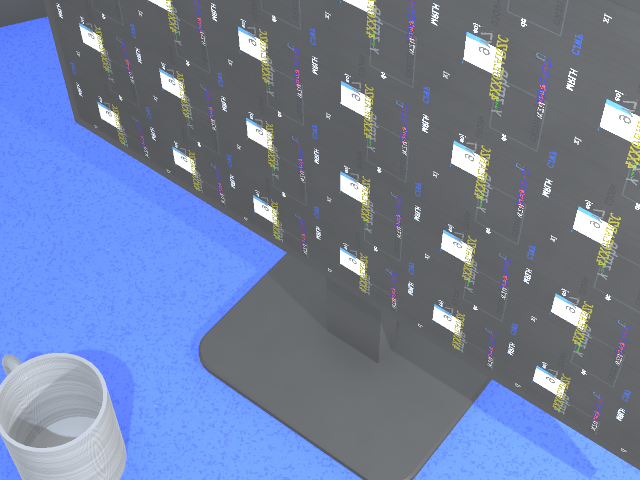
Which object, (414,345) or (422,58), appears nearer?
(422,58)

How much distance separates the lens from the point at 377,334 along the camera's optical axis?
91.4cm

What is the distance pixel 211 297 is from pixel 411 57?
0.415 m

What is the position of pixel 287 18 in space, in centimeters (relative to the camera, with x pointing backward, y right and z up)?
(-70.1, -2.0, 13.9)

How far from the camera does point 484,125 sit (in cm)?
64.7

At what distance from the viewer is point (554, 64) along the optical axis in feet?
1.908

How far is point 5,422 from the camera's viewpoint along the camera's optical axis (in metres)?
0.846

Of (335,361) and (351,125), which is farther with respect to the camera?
(335,361)

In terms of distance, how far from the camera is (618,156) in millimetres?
595

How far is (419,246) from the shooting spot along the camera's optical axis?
2.533ft

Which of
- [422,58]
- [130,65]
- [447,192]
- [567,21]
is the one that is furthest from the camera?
[130,65]

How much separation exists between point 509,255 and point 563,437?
26.2 centimetres

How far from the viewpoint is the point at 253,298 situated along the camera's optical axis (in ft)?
3.246

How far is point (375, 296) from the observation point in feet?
2.805

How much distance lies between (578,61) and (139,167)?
615 mm

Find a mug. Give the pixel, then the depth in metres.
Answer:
(58, 416), 0.917 metres

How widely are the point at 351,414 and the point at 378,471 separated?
0.181ft

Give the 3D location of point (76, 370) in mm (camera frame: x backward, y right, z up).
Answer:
(-865, -188, -101)
